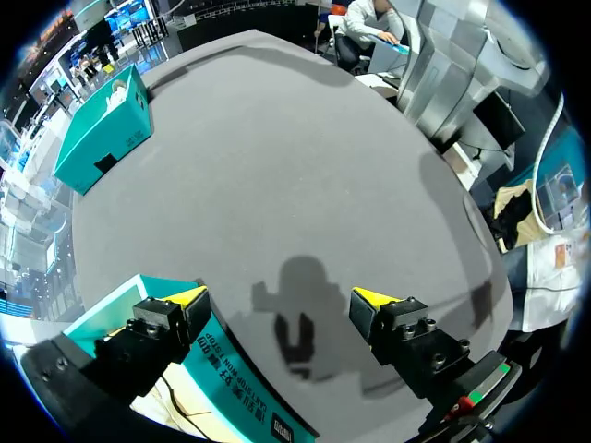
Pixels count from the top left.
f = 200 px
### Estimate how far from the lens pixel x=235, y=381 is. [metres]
It's roughly 0.170 metres from the lens.

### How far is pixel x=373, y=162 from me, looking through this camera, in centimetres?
I'd say 35.4 centimetres.

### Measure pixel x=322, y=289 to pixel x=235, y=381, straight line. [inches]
They're about 7.2 inches apart.

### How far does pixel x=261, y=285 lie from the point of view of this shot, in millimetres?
280 millimetres, roughly.

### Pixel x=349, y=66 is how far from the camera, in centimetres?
119.2 centimetres or so.

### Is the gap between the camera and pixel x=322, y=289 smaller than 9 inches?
nope

